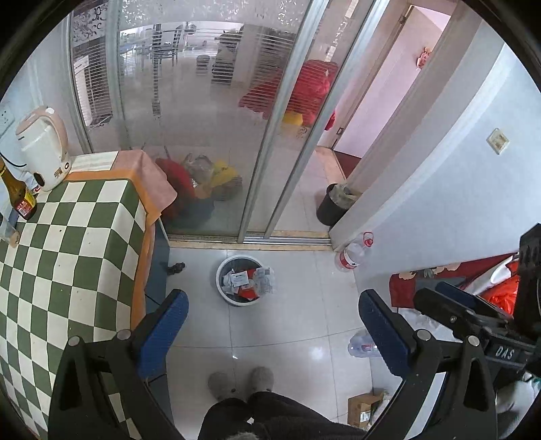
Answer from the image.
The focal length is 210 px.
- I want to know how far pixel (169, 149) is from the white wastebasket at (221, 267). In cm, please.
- I get 58 cm.
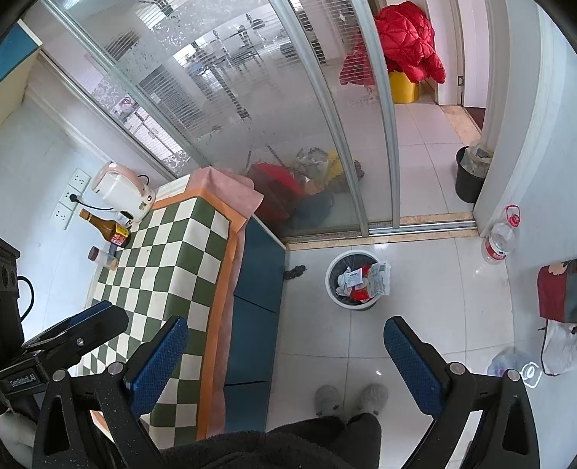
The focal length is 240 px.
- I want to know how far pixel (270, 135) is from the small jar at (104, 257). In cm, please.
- I get 78 cm.
